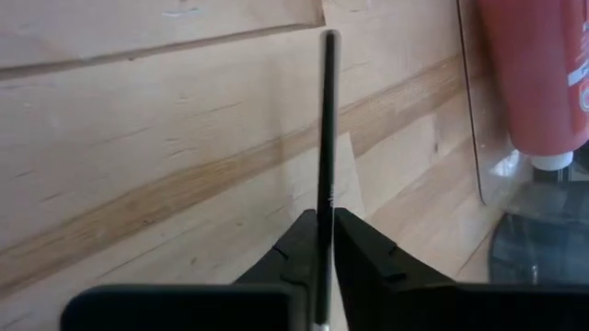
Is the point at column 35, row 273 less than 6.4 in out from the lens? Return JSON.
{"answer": true}
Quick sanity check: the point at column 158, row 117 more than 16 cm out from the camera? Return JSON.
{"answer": false}
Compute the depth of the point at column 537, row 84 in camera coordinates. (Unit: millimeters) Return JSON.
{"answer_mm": 195}
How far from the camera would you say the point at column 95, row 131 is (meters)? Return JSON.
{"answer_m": 0.071}
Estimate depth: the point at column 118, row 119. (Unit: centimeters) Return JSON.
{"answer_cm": 7.4}
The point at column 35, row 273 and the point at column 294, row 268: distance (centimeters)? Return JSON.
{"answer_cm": 5.9}
